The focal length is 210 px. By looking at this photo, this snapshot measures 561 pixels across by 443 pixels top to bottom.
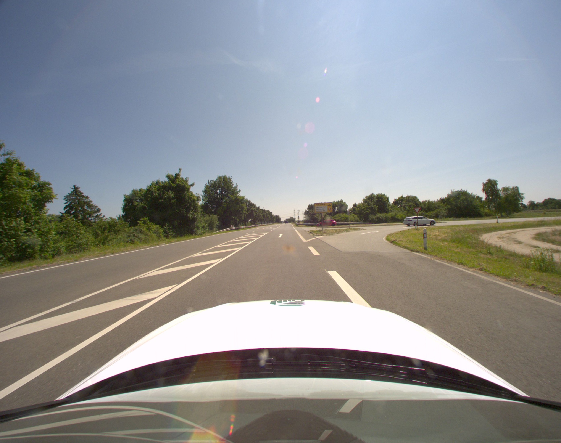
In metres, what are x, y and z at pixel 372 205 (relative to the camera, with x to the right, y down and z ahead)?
(28.74, -4.86, 68.40)

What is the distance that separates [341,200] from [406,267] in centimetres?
7262

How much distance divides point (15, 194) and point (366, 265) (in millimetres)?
16198

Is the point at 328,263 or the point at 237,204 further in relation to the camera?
the point at 237,204

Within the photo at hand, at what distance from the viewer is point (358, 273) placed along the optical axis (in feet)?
19.7

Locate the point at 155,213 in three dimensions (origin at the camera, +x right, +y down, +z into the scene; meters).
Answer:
(-15.42, -0.85, 25.20)

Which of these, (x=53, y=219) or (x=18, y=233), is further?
(x=53, y=219)

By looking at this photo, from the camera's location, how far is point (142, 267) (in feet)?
24.2

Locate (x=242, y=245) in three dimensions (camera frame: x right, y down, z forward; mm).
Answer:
(-2678, 1614, 13376)

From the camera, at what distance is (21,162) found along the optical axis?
39.3 feet

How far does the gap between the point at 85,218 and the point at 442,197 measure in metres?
102

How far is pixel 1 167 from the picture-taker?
11.1 metres

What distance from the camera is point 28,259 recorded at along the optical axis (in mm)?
10160

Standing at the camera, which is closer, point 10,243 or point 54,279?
point 54,279

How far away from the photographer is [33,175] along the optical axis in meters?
11.9

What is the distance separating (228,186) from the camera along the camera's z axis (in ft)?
151

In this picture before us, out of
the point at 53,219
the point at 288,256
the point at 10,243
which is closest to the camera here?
the point at 288,256

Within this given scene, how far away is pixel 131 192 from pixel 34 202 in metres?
36.8

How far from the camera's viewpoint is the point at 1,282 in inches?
231

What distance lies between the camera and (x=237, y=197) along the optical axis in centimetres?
4485

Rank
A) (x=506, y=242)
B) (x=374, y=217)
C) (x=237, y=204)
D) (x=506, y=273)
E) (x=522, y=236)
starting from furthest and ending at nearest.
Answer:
(x=374, y=217)
(x=237, y=204)
(x=522, y=236)
(x=506, y=242)
(x=506, y=273)

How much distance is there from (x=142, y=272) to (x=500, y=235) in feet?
81.1

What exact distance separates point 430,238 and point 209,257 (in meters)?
16.2
